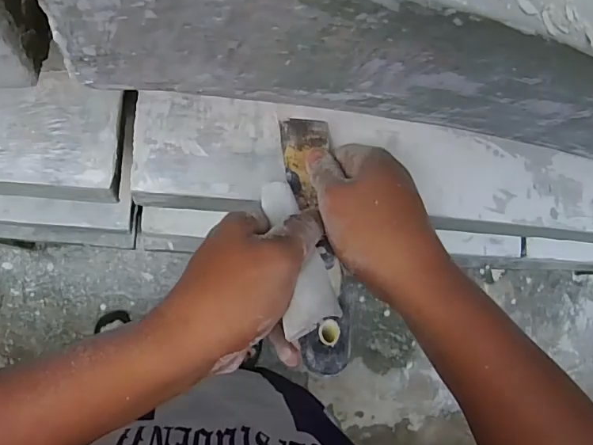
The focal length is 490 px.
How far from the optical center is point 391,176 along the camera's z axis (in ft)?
0.977

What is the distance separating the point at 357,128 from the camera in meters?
0.388

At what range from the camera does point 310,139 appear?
1.200ft

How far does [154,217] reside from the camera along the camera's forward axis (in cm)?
60.8

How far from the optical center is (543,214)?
43.4 centimetres

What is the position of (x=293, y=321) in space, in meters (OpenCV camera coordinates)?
(0.000, 0.054, 0.265)

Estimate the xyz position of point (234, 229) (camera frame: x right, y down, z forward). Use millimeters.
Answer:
(-35, 4, 274)

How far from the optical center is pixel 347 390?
1.496 m

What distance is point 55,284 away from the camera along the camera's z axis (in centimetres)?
127.6

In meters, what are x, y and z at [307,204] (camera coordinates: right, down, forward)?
(0.008, -0.012, 0.333)

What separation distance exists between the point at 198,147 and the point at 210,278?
0.130 meters

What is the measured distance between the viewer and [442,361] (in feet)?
0.953

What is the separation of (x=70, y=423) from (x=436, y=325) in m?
0.218

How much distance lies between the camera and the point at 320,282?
0.903ft
